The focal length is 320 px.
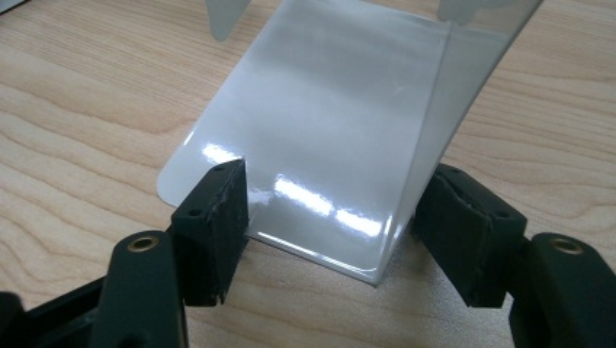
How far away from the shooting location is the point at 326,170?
0.388ft

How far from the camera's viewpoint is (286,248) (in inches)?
4.08

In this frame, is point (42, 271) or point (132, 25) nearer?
point (42, 271)

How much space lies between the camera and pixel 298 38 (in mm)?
155

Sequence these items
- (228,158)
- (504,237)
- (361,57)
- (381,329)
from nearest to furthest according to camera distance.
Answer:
(504,237)
(381,329)
(228,158)
(361,57)

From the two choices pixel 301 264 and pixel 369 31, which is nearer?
pixel 301 264

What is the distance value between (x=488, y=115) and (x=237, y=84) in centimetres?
10.8

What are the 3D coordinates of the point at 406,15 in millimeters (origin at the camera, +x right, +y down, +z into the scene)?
(51, -83, 163)

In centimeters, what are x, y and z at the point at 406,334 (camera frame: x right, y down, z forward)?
(2.9, 4.7, 9.1)

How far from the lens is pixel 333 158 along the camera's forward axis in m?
0.121

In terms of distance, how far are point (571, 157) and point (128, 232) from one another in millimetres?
165

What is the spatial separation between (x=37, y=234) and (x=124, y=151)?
0.129 ft

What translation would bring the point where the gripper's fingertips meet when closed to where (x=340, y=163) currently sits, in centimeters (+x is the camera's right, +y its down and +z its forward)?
(0.4, -1.1, 0.7)

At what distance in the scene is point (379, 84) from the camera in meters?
0.139

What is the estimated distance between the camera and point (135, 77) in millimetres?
143

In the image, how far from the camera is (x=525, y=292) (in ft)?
0.201

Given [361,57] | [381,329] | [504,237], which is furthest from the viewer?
[361,57]

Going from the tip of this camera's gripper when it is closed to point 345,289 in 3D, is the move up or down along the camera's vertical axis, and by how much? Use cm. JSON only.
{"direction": "down", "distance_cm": 2.9}

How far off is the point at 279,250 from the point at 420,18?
13.8 cm

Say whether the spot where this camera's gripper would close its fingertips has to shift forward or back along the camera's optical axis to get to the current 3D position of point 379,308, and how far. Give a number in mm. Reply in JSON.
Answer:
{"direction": "back", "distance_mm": 18}

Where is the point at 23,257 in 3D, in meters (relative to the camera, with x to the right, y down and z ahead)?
(-0.093, 0.027, 0.103)

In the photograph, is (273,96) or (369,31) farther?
(369,31)

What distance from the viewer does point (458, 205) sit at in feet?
0.243

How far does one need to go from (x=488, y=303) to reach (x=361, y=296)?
0.037m

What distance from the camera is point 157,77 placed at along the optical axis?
5.61 inches

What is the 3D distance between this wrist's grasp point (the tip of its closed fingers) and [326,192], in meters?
0.003

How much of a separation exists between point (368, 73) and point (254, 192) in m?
0.076
